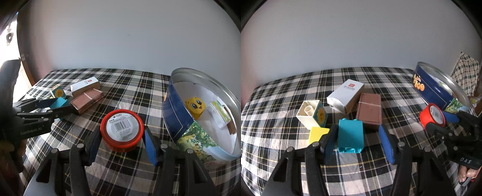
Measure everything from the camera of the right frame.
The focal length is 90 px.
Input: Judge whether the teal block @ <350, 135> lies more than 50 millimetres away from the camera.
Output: yep
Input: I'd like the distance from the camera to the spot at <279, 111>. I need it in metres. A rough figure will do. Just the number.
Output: 0.16
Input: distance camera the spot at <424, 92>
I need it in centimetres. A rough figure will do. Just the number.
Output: 21
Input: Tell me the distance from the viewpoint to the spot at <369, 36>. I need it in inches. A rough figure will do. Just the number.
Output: 10
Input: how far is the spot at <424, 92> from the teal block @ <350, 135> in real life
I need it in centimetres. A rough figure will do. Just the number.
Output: 23
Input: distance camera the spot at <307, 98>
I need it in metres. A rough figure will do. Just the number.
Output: 0.19
